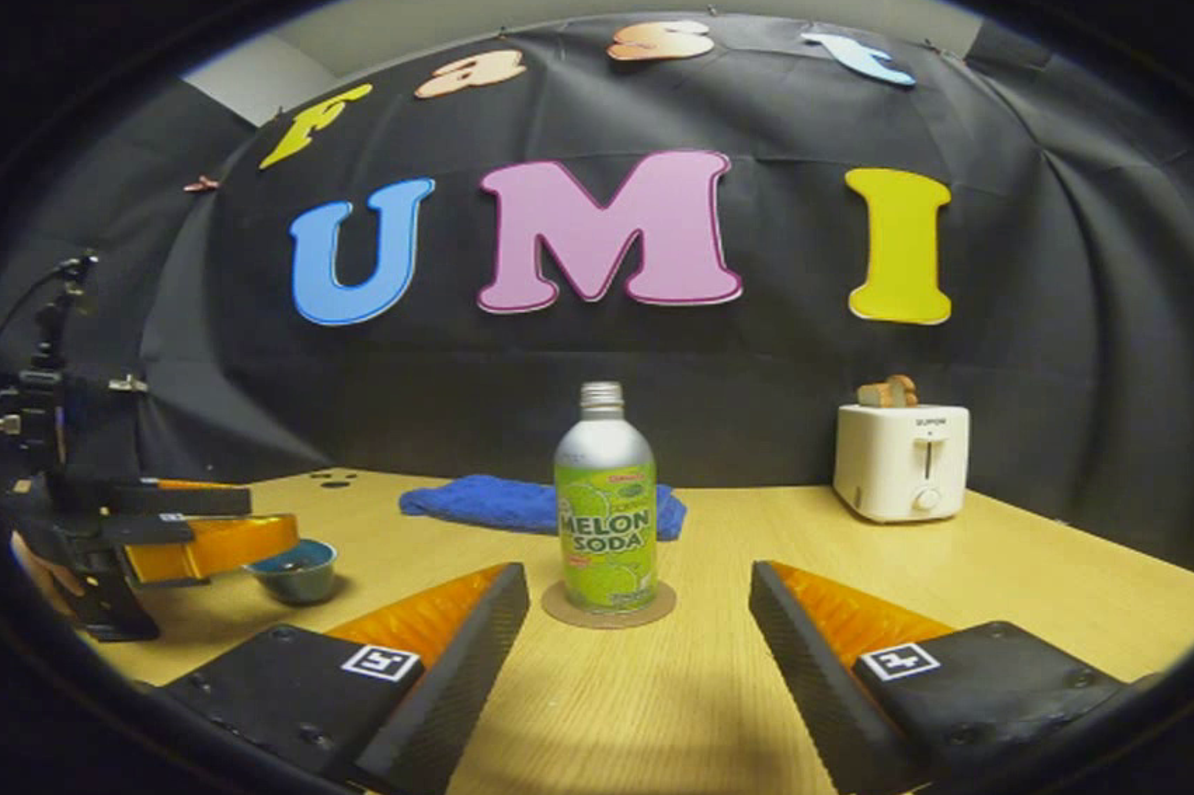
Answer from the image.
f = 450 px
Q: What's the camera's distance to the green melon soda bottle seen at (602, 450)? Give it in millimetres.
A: approximately 282 mm
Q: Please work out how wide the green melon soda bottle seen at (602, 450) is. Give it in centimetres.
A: approximately 6.6 cm
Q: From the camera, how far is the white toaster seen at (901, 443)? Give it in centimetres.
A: approximately 46.1 cm
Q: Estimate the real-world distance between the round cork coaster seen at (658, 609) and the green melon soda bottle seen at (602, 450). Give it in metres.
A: approximately 0.149 m
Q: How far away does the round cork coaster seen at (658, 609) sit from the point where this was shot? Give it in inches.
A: approximately 12.1 in
